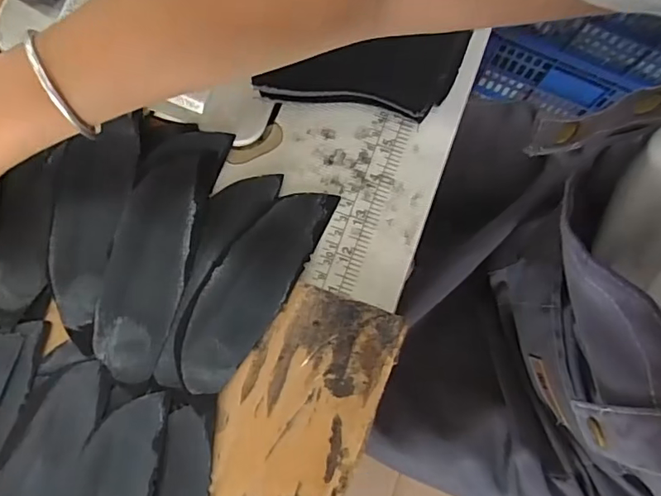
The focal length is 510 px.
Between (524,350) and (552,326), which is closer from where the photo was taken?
(552,326)

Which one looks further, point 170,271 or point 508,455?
point 508,455

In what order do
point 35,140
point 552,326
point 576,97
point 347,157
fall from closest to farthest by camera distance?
point 35,140, point 347,157, point 552,326, point 576,97

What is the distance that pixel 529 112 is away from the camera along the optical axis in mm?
525

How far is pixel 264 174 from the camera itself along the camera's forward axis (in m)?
0.328

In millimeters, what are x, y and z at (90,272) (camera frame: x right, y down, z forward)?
(-142, 14, 302)

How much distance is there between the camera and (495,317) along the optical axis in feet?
1.547

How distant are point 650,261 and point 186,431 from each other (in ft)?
0.898

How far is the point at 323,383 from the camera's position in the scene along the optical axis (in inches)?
11.84

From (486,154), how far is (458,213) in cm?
7.1

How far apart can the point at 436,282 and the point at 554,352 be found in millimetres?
115

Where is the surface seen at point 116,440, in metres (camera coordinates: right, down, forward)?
(-0.122, 0.109, 0.291)

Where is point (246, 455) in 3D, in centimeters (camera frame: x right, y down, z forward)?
(-4.9, 12.0, 29.4)

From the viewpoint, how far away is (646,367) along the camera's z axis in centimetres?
24.1

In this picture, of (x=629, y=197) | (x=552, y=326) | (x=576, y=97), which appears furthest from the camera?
(x=576, y=97)

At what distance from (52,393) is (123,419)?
0.045 meters

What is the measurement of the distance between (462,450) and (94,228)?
34.7 centimetres

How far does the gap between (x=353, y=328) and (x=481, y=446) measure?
217 mm

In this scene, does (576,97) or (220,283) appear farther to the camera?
(576,97)

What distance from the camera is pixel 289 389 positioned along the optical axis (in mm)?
300

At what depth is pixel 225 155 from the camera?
1.083 ft

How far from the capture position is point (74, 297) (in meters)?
0.302

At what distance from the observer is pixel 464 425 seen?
0.447m
